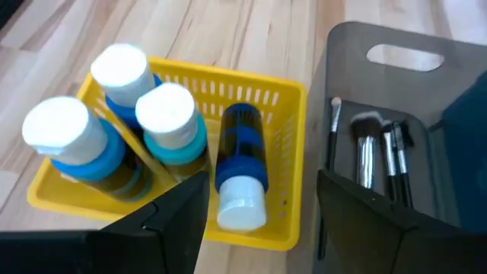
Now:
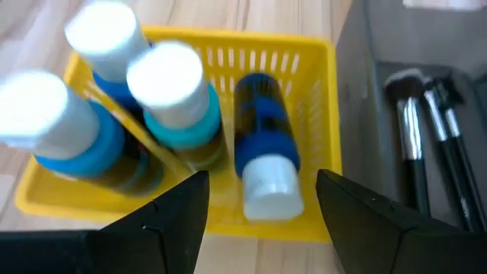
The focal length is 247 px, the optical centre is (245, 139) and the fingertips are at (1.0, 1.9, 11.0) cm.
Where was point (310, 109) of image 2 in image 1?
[283, 139]
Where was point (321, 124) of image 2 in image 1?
[290, 153]
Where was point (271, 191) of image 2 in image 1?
[241, 205]
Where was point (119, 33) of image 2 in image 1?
[133, 72]
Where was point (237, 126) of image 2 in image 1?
[221, 147]
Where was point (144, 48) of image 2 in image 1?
[151, 84]
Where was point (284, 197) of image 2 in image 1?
[251, 211]
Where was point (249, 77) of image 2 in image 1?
[236, 106]
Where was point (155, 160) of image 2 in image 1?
[147, 172]
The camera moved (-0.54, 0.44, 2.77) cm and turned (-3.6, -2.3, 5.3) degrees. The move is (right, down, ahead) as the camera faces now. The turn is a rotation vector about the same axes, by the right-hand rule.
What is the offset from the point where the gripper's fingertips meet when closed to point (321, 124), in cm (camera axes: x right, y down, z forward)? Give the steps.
Same point in image 1: (290, 153)
Lens distortion: small
With the camera's turn undone = (290, 153) rotated by (3.6, 2.3, -5.3) degrees = (301, 133)
Shift in x = 301 - 321 = -20 px
Pixels from centre = 301 - 245 = 56 px
Depth = (focal length * move right - pixels from centre * move ahead) / shift = (247 * (-0.54) - 56 * 2.77) / (-20) = (-133.38 - 155.12) / (-20) = -288.5 / (-20) = 14.4 cm
Right of the camera = (x - centre x) * depth / focal length = (321 - 245) * 14.4 / 247 = 4.4 cm
Down from the camera = (y - centre y) * depth / focal length = (124 - 139) * 14.4 / 247 = -0.9 cm
From the fingertips = (right, down, depth) - fingertips = (4.4, -0.9, 14.4) - (1.0, 1.9, 11.0) = (3.4, -2.8, 3.4) cm
Between the fingers? no
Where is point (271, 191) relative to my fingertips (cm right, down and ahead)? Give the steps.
Same point in image 1: (241, 205)
Lens distortion: small
With the camera's turn undone = (241, 205) rotated by (3.6, 2.3, -5.3) degrees = (256, 188)
Shift in x = 256 - 271 = -15 px
Pixels from centre = 256 - 245 = 11 px
Depth = (focal length * move right - pixels from centre * move ahead) / shift = (247 * (-0.54) - 11 * 2.77) / (-15) = (-133.38 - 30.47) / (-15) = -163.85 / (-15) = 10.9 cm
Right of the camera = (x - centre x) * depth / focal length = (271 - 245) * 10.9 / 247 = 1.1 cm
Down from the camera = (y - centre y) * depth / focal length = (191 - 139) * 10.9 / 247 = 2.3 cm
From the fingertips = (right, down, depth) - fingertips = (1.1, 2.3, 10.9) - (1.0, 1.9, 11.0) = (0.1, 0.4, -0.1) cm
Between the fingers? yes
